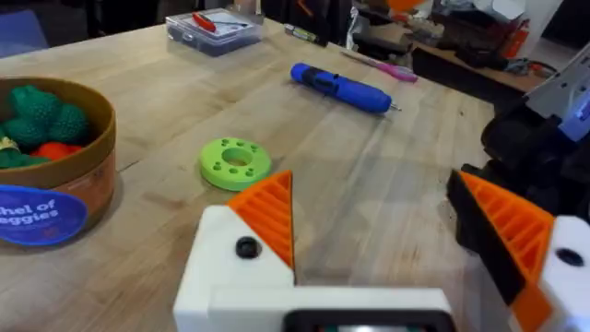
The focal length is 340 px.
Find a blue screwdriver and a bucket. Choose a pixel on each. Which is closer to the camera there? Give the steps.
Blue screwdriver: pixel (357, 93), depth ≈ 63.8 cm
Bucket: pixel (78, 175), depth ≈ 26.1 cm
Depths: 26.1 < 63.8
Closer to the camera: bucket
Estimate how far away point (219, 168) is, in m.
0.401
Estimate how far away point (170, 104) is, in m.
0.518
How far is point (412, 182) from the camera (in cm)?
50.4
